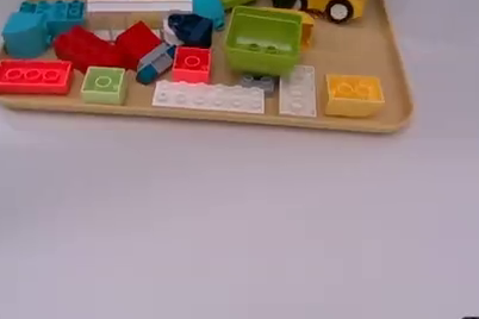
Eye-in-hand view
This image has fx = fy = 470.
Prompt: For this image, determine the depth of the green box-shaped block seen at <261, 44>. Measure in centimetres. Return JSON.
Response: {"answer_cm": 43.8}

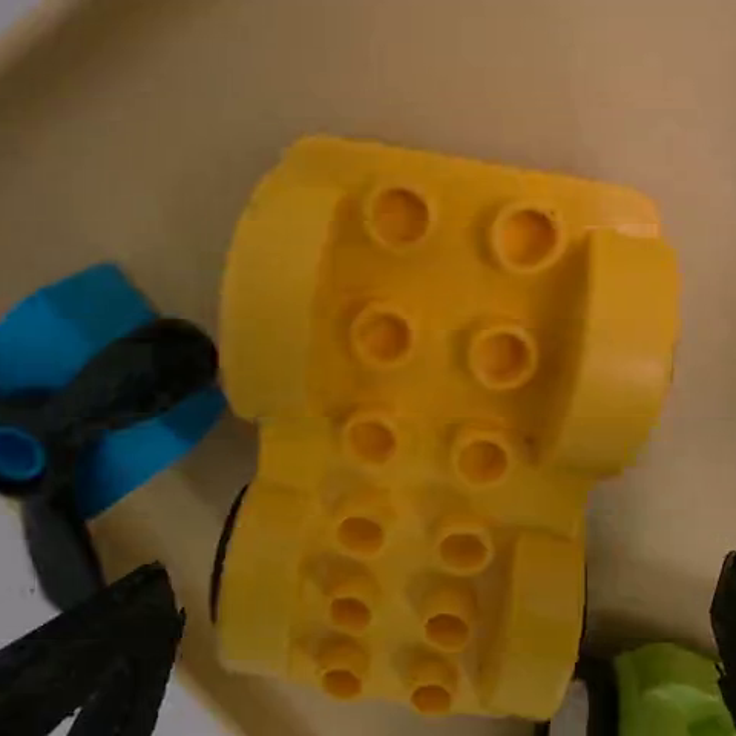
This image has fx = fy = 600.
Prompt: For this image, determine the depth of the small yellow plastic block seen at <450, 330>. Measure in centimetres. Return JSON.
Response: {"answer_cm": 8.1}

